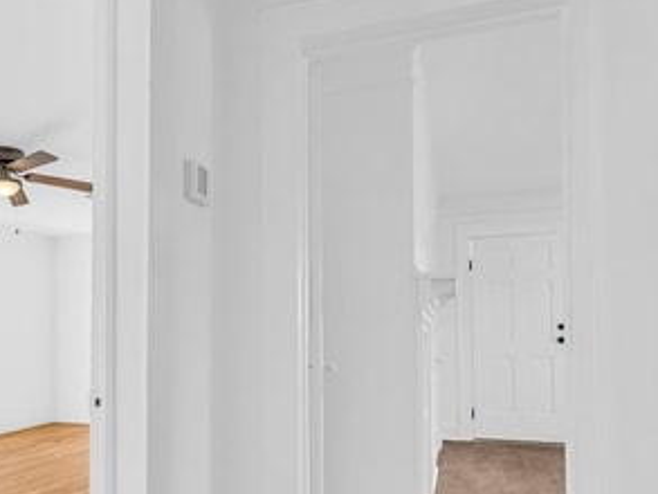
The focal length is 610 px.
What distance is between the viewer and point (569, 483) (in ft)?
5.68

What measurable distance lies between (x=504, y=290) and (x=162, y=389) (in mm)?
5793

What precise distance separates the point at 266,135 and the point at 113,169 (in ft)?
1.93

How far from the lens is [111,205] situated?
143 centimetres

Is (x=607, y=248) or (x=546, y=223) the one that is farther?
(x=546, y=223)

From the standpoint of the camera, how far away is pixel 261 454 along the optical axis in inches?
69.9

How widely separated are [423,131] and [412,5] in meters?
1.97

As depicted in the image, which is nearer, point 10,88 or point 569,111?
point 569,111

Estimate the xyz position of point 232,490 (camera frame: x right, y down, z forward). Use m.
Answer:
(-0.30, 0.74, 1.75)

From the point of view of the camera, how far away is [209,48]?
1856mm

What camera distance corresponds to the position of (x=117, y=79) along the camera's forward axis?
1478mm

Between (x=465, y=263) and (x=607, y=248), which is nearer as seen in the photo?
(x=607, y=248)

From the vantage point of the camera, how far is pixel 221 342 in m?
1.79

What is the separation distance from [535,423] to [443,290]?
298cm

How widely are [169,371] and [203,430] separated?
10.6 inches

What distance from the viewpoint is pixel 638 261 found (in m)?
1.40

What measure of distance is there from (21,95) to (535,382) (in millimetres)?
5555

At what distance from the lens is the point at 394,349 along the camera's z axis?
9.54 feet

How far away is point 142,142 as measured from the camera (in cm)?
144

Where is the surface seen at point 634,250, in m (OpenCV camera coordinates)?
(0.64, 0.02, 1.44)

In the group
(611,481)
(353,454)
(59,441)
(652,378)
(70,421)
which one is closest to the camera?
(652,378)

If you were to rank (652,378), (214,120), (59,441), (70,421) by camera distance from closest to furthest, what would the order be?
(652,378), (214,120), (59,441), (70,421)

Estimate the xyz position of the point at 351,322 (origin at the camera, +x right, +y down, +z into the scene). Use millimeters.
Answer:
(90, 376, 2975)
